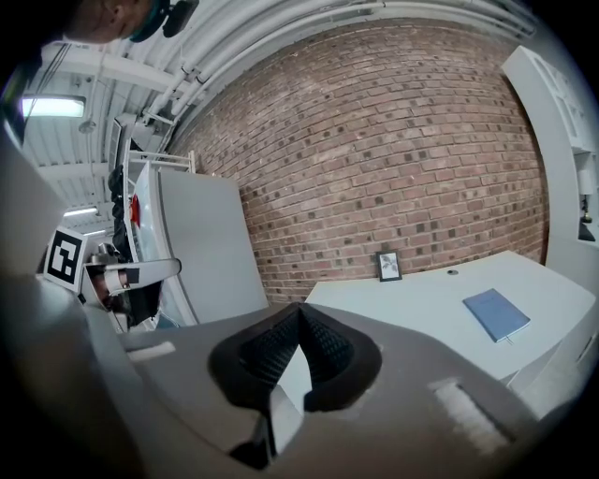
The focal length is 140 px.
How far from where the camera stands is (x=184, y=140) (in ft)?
3.766

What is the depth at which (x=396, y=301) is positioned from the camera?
1.511 ft

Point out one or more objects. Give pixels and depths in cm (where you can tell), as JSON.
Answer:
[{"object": "desk", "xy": [421, 300], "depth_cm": 40.6}, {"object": "brick wall", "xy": [393, 141], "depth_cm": 54.0}, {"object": "notebook", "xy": [496, 313]}]

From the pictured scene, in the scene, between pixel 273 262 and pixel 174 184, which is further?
pixel 273 262

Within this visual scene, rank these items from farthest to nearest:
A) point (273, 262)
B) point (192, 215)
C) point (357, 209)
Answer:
point (273, 262) → point (357, 209) → point (192, 215)

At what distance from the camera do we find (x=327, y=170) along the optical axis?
0.692 metres

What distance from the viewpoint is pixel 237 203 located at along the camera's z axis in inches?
32.69

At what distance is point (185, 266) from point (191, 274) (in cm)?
4.4

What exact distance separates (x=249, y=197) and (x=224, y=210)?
0.232 m

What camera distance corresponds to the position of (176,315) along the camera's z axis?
1.491 feet

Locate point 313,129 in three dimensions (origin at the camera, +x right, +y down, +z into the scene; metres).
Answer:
(0.075, -0.580, 0.671)

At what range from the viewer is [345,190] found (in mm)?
676

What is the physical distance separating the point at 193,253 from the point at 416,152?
3.706ft

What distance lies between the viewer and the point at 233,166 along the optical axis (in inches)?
36.26

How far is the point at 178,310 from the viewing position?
42.5 centimetres

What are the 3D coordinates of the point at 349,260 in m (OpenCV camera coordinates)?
(0.270, 0.138, 0.734)

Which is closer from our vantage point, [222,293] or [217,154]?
[222,293]

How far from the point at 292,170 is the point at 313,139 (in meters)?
0.206
